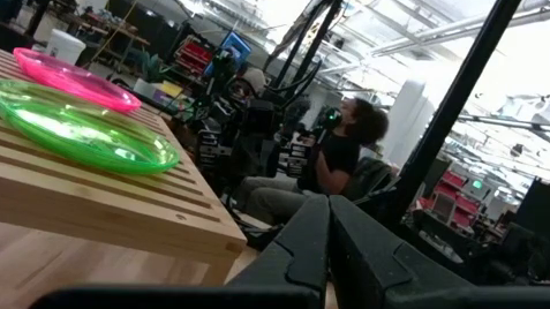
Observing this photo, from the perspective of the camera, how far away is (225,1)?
515.5cm

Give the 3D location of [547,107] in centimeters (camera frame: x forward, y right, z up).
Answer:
(438.9, 338.0, 57.8)

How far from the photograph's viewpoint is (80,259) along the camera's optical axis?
476 mm

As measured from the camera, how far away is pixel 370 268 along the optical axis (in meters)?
0.07

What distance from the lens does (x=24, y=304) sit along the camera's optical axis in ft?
1.22

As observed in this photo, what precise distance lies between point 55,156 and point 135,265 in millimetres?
283

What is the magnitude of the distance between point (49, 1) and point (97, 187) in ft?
19.25

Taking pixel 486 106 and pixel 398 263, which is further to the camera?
pixel 486 106

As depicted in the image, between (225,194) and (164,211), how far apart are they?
1.613 ft

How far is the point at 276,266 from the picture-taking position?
6.4 cm

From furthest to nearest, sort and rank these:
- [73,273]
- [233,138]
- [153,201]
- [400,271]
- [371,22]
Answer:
[371,22], [233,138], [73,273], [153,201], [400,271]

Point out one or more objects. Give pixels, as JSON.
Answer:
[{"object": "pink plate", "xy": [77, 80]}, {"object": "green plate", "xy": [82, 127]}]

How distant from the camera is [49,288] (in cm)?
40.4

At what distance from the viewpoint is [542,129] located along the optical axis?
14.676ft

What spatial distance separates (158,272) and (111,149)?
0.26 m

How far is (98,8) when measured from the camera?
16.743 feet

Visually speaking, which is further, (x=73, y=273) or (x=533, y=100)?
(x=533, y=100)

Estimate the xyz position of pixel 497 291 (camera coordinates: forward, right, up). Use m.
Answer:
(0.035, 0.022, -0.013)
